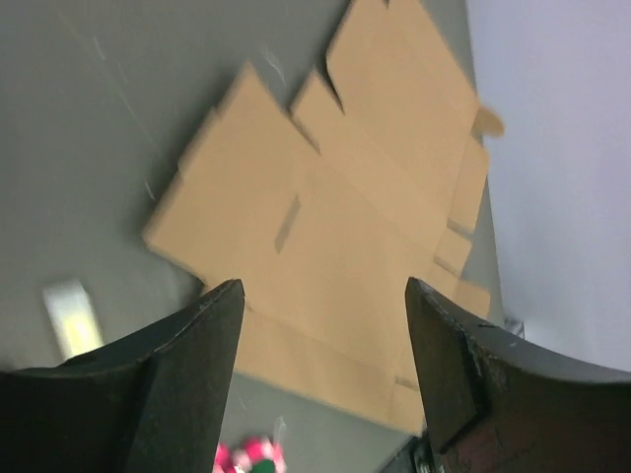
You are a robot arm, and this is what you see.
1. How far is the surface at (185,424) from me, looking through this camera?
That's 8.9 centimeters.
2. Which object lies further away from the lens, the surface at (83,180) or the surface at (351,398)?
The surface at (351,398) is farther.
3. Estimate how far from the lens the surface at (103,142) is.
27.9 centimeters.
